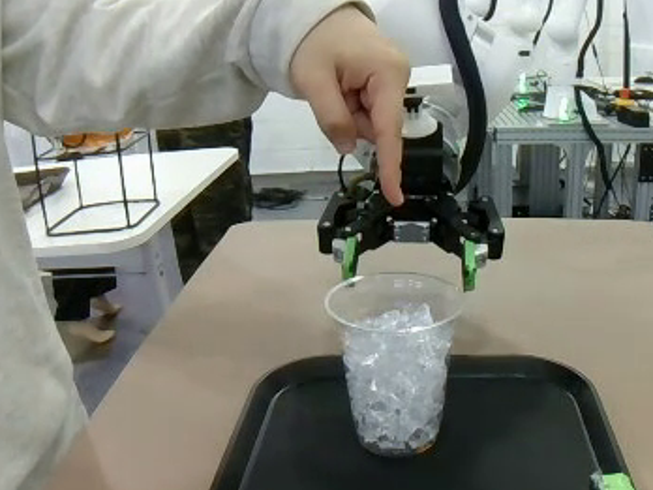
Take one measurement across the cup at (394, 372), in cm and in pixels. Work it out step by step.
Physical span ≈ 12.5 cm
Opposite edges: (394, 275), (394, 455)
Apparent span = 455 − 275 = 180 px
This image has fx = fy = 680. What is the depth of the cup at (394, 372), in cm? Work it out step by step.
Depth = focal length × physical span / apparent span = 680 × 12.5 / 180 = 47.2 cm
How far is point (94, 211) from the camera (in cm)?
100.3
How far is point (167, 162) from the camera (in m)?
1.264
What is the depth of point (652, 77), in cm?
255.8
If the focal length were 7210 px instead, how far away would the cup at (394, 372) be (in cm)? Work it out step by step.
Depth = focal length × physical span / apparent span = 7210 × 12.5 / 180 = 500.7 cm
